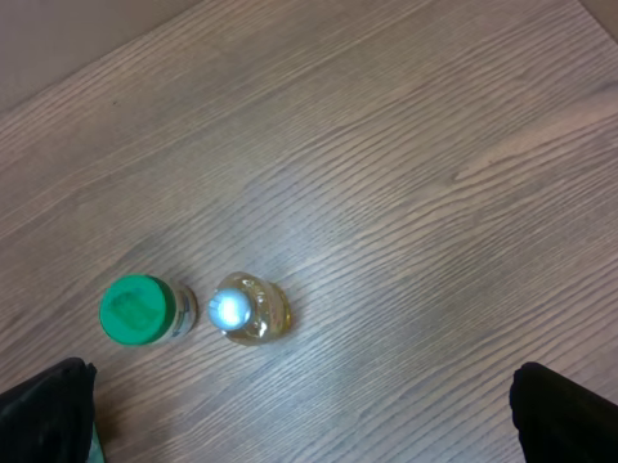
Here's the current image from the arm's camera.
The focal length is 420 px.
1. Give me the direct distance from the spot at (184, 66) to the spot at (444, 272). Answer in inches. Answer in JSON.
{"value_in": 16.0}
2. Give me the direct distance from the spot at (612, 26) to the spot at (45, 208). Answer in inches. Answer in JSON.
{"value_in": 28.1}
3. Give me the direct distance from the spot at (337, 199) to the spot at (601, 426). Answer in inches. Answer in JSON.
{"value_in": 16.3}
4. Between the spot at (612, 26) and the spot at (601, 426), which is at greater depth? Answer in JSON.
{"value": "spot at (612, 26)"}
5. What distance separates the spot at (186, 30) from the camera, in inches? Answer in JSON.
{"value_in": 21.3}
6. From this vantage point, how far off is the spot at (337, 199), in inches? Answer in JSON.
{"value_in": 18.8}
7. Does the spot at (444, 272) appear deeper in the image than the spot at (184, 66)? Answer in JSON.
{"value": false}
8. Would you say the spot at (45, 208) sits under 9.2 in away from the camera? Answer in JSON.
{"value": false}
